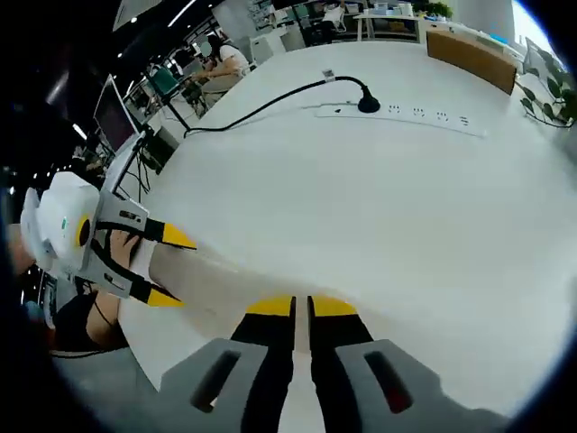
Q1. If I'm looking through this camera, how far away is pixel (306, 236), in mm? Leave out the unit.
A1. 201

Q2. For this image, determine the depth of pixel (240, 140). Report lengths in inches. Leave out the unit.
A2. 13.8

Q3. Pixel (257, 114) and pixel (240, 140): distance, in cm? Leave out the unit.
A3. 9.0

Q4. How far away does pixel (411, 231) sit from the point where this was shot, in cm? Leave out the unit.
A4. 16.4

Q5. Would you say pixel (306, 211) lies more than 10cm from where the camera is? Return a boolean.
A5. True

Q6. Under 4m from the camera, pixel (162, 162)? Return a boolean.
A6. True

